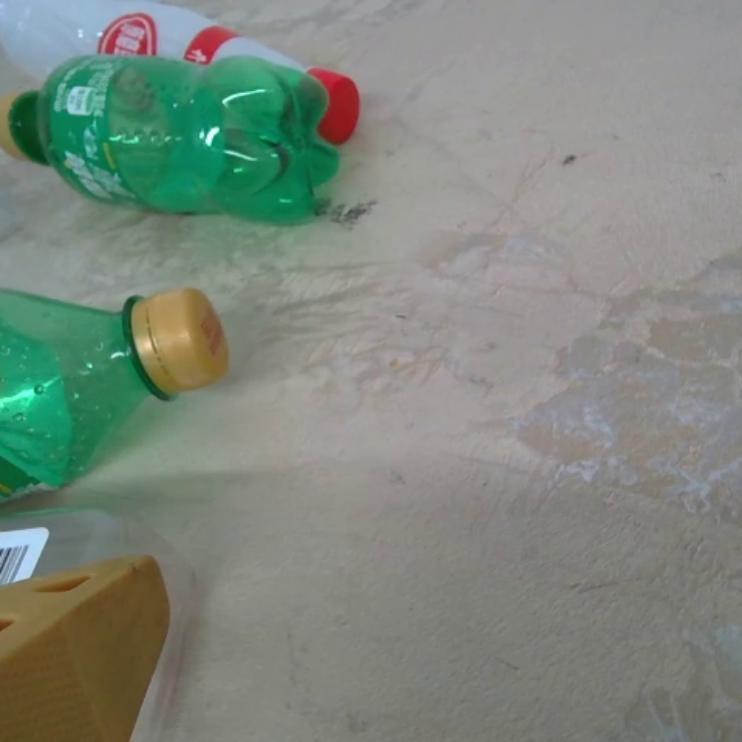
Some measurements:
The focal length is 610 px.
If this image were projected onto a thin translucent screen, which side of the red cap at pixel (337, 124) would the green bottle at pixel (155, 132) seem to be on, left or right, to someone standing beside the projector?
left
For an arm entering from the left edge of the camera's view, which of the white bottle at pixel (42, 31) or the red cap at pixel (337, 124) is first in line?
the white bottle
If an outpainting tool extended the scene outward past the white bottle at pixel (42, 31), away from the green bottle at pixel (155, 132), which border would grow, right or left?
left
